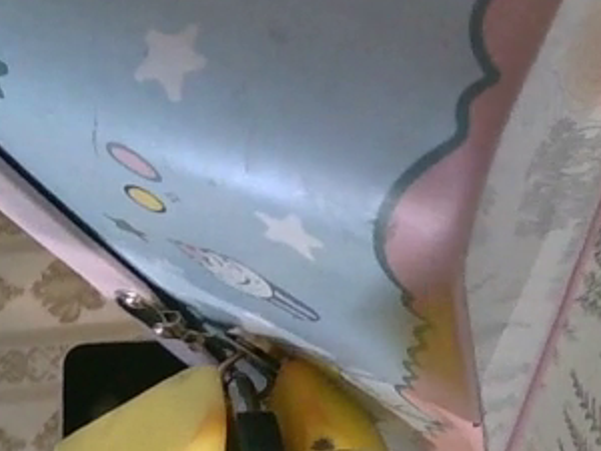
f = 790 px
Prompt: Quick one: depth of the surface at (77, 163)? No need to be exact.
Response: 0.09 metres

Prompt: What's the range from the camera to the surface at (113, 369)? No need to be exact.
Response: 0.21 metres

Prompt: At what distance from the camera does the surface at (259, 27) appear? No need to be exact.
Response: 0.07 metres

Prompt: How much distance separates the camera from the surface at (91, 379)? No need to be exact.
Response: 0.21 metres

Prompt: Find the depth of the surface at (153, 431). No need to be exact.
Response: 0.12 metres

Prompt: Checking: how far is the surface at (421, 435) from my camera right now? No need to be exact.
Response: 0.13 metres

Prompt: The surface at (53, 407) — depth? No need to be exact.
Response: 0.73 metres

